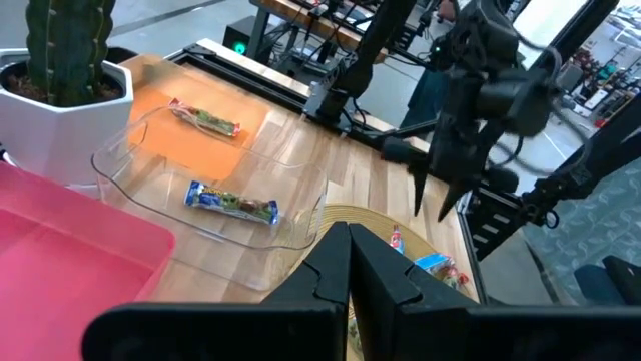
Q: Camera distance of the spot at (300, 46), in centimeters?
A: 320.9 cm
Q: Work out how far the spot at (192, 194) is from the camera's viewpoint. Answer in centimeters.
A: 46.2 cm
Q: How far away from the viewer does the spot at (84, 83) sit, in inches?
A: 14.2 in
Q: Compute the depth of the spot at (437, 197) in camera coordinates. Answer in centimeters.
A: 78.5 cm
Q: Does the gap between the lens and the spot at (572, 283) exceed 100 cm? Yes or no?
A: yes
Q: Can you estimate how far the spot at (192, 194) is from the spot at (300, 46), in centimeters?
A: 306.8 cm
